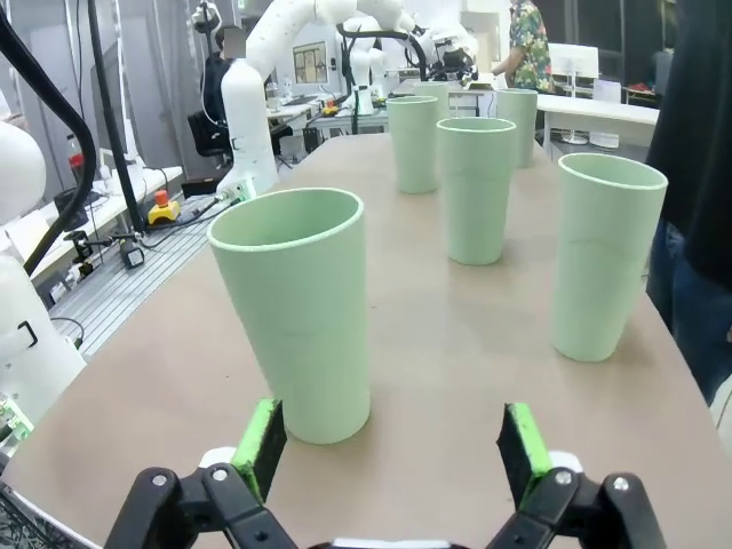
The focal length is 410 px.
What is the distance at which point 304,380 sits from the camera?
24.3cm

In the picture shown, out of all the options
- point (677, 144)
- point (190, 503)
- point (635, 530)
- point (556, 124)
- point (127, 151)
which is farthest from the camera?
point (556, 124)

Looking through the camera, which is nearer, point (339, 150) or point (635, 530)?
point (635, 530)

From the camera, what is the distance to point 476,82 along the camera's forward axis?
2.18 m

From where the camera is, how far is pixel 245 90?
0.94 m

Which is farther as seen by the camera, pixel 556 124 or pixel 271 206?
pixel 556 124

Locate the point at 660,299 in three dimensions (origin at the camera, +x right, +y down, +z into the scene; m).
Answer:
(0.578, 0.019, 0.660)

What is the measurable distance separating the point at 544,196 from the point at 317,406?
586 millimetres

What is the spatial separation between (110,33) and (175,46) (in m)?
1.03

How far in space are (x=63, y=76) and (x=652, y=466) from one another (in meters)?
4.25

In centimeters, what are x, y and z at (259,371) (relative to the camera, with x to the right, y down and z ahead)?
(-9.7, 7.5, 36.1)

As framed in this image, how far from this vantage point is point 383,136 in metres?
1.16

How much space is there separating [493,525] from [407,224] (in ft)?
1.49

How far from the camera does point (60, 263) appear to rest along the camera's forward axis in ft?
2.65

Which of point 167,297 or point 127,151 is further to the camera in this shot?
point 127,151

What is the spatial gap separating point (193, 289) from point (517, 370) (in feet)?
1.31

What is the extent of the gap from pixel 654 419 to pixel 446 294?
0.806 feet

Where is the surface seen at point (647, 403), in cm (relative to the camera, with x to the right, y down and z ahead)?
(23.0, 9.3, 27.0)

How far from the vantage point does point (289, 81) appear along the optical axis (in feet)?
11.17

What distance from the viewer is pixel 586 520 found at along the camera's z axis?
0.263ft

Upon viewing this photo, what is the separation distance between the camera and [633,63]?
4.24 metres

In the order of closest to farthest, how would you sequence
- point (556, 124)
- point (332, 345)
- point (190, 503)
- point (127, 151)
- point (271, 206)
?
point (190, 503)
point (332, 345)
point (271, 206)
point (127, 151)
point (556, 124)

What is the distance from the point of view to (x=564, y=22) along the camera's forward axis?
170.26 inches
